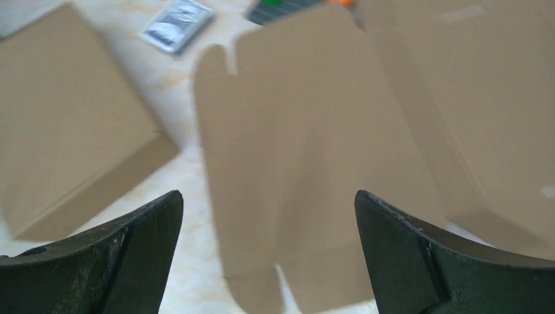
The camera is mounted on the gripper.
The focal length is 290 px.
Pixel x=394, y=218 is how far from the camera?
Answer:
Approximately 10.5cm.
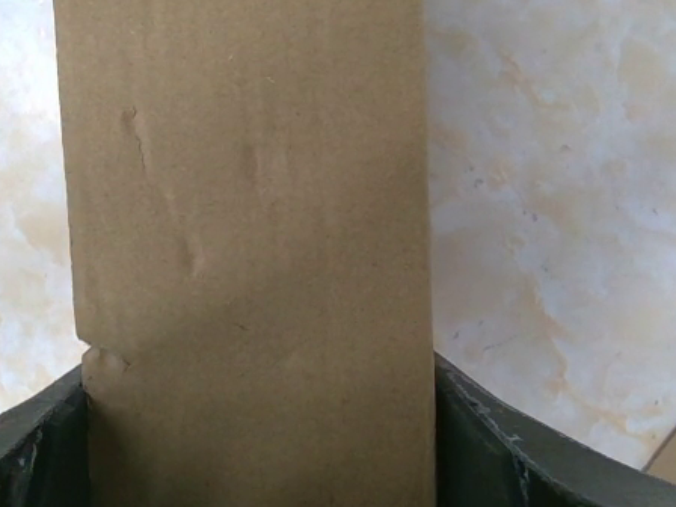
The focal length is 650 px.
Pixel x=288, y=79 is how far from the camera?
Answer:
Approximately 10.7cm.
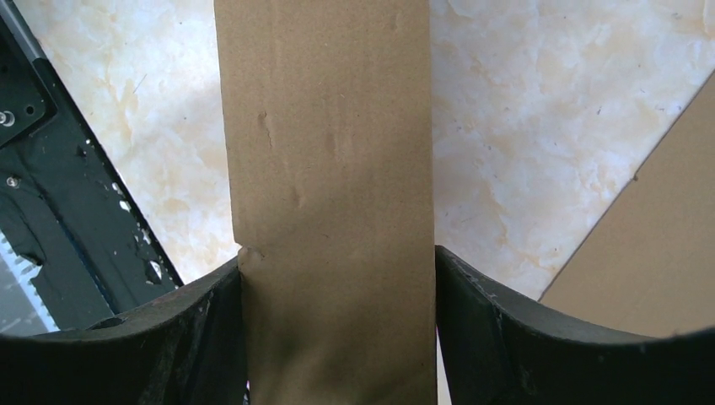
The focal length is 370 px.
Pixel x=393, y=376 is how far from the camera?
Answer:
Approximately 11.5cm.
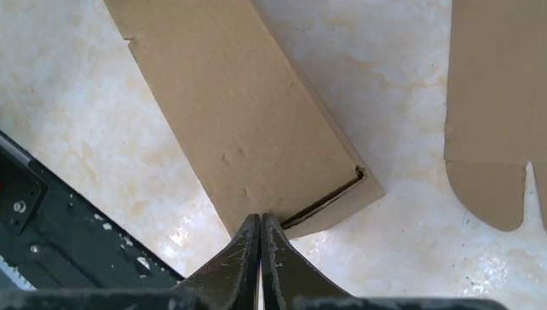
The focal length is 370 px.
Pixel x=515, y=106 is how far from the camera?
Answer:
Approximately 28.7cm.
